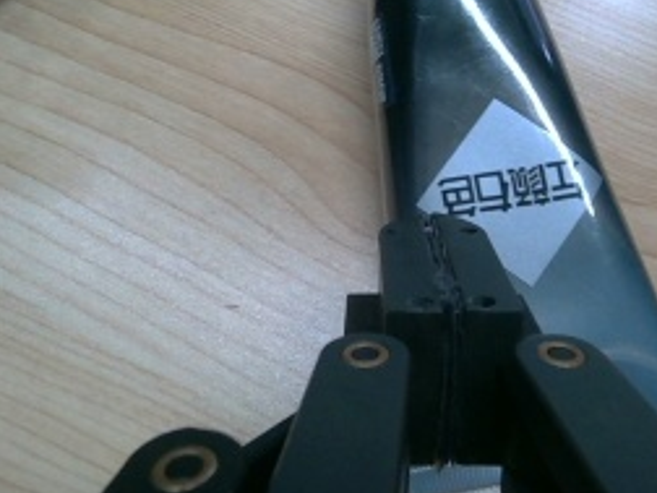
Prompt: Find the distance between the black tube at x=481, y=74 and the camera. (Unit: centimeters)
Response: Depth: 11.9 centimeters.

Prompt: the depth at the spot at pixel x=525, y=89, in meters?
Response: Around 0.117 meters.

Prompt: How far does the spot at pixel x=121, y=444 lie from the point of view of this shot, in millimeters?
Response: That's 117 millimeters.

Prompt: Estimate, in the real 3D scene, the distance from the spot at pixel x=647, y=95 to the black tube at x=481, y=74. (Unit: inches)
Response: Looks like 2.6 inches.

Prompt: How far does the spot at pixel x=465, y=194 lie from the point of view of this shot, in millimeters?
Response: Looks like 115 millimeters.

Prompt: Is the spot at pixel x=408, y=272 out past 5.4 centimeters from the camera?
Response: Yes

